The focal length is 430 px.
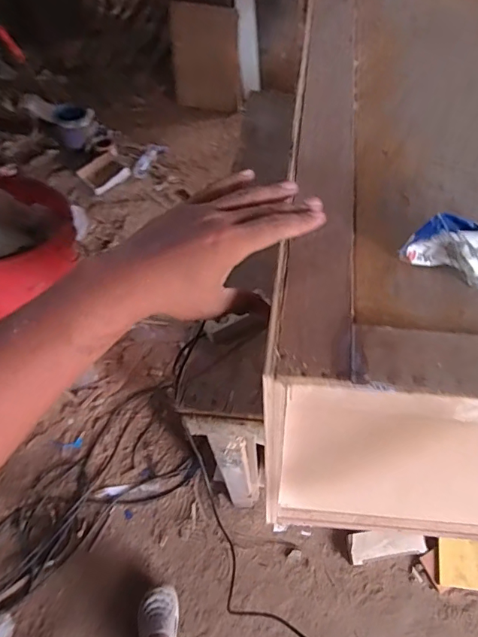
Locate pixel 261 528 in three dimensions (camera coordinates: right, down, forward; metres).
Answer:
(0.078, 0.776, 1.474)

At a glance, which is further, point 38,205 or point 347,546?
point 38,205

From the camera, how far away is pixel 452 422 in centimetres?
40.3

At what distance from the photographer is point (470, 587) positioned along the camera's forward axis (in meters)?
1.288

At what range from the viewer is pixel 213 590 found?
4.502 ft

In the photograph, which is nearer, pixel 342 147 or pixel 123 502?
pixel 342 147

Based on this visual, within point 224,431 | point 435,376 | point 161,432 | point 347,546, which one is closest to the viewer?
point 435,376

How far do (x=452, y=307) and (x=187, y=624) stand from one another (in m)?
1.441

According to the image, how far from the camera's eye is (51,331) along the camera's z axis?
354 mm

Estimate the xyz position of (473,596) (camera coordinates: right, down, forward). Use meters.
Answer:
(0.837, 0.995, 1.286)

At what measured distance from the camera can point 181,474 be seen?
1.659 metres

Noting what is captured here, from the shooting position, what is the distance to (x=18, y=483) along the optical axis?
169.9 cm

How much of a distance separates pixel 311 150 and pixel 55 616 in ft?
5.293

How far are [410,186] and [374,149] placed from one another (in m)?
0.076

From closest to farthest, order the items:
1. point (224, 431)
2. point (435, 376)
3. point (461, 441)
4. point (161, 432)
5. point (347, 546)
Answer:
point (435, 376), point (461, 441), point (224, 431), point (347, 546), point (161, 432)

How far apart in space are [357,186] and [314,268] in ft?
0.459

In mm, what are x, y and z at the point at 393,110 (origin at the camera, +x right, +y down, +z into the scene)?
(204, -256, 605)

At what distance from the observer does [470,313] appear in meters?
0.384

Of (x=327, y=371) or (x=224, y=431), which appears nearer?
(x=327, y=371)

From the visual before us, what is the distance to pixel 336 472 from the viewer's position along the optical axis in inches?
22.67

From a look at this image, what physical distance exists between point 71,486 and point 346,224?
1.603 meters

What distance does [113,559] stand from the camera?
1480 millimetres

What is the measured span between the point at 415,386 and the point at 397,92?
47.0 cm
